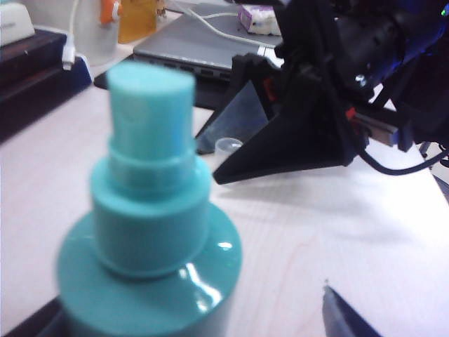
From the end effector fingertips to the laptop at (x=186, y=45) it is 32.5 centimeters.
